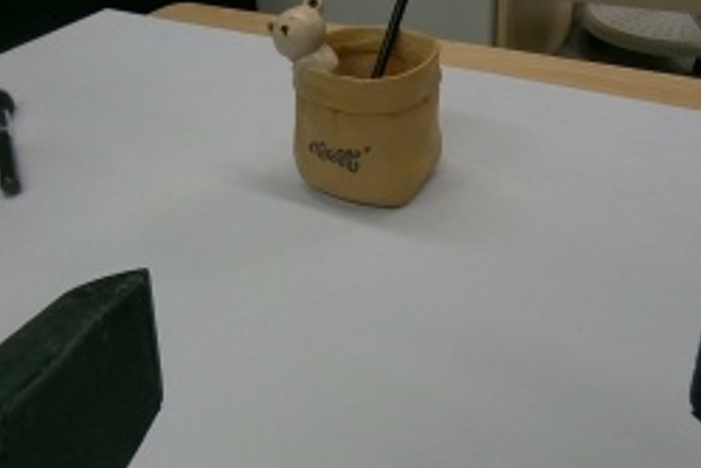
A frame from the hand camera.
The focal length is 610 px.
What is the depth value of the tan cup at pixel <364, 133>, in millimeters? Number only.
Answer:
309
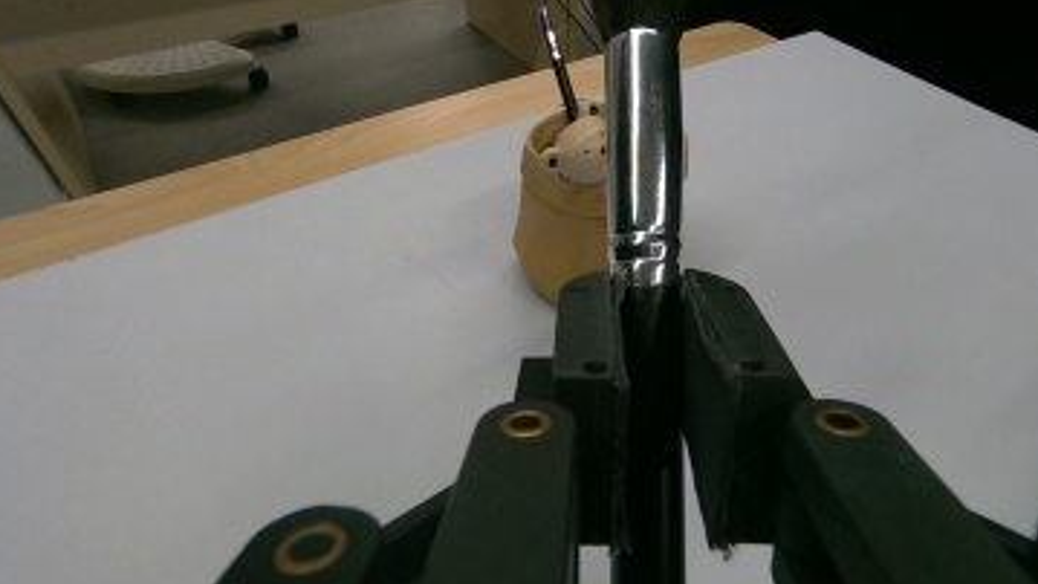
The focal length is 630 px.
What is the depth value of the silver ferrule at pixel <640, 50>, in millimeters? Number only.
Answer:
93
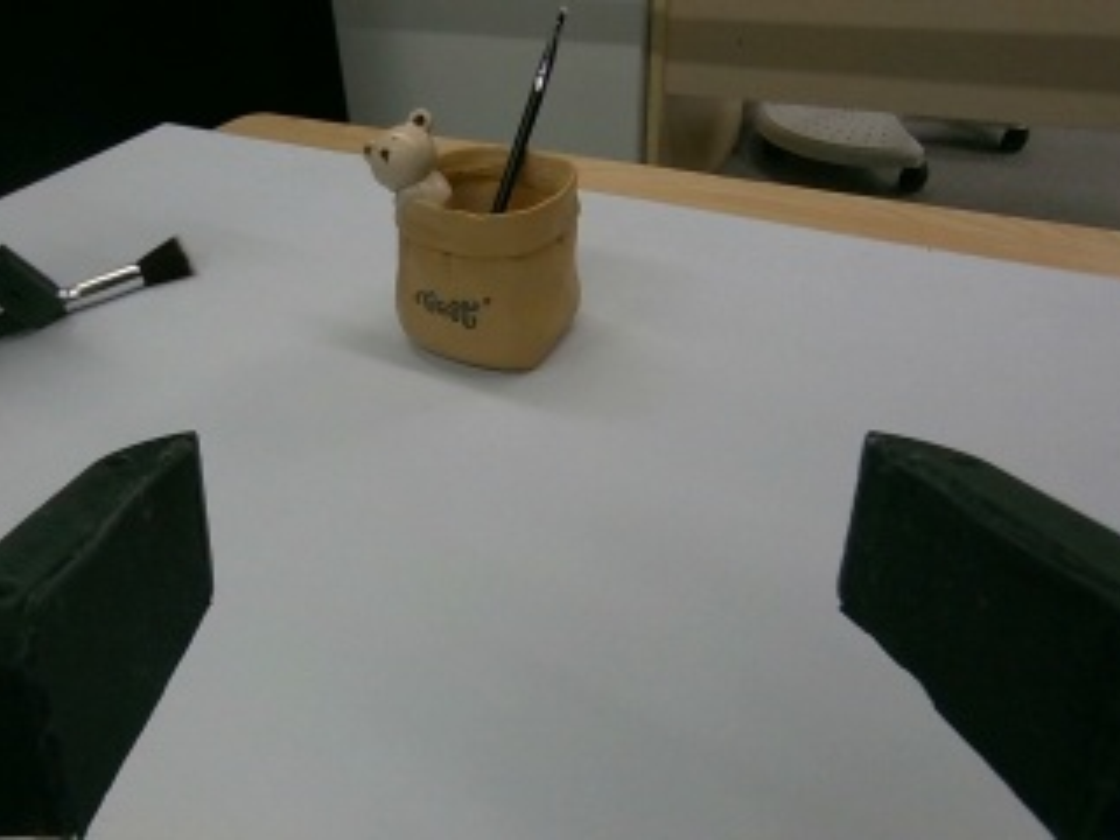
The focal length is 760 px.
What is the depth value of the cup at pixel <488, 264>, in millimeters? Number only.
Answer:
304
